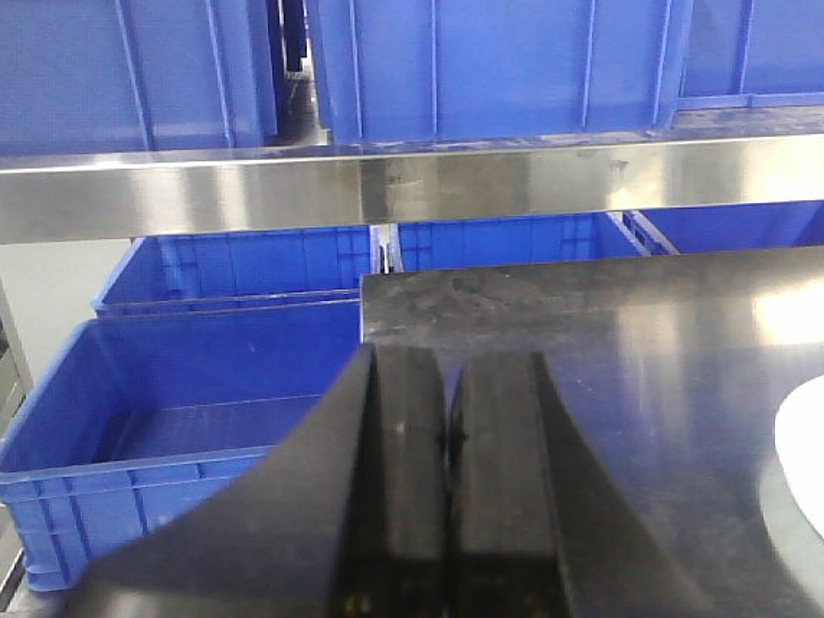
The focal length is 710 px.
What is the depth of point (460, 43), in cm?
61.5
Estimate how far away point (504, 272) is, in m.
0.591
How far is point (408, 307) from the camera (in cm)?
54.8
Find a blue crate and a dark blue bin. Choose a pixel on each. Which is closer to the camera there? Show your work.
Blue crate: pixel (450, 35), depth ≈ 61.1 cm
Dark blue bin: pixel (290, 265), depth ≈ 147.0 cm
Compare the depths: 61.1 < 147.0
Closer to the camera: blue crate
